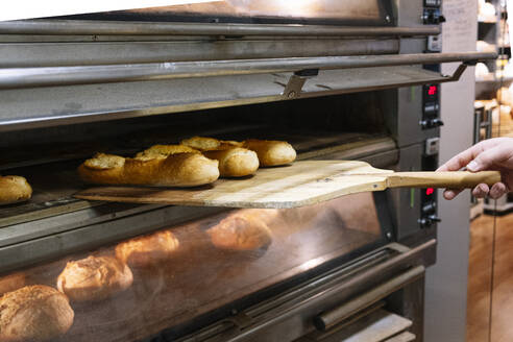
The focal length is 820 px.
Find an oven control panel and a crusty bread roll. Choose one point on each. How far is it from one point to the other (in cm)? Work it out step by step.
Oven control panel: pixel (431, 107), depth ≈ 202.0 cm
Crusty bread roll: pixel (150, 170), depth ≈ 144.5 cm
Difference in the image plane ≈ 63.4 cm
Depth difference = 202.0 − 144.5 = 57.5 cm
Straight-line distance = √(difference in the image plane² + depth difference²) = √(63.4² + 57.5²) = 85.6 cm
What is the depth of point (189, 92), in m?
1.437
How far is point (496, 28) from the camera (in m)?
2.348
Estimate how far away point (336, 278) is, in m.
1.813
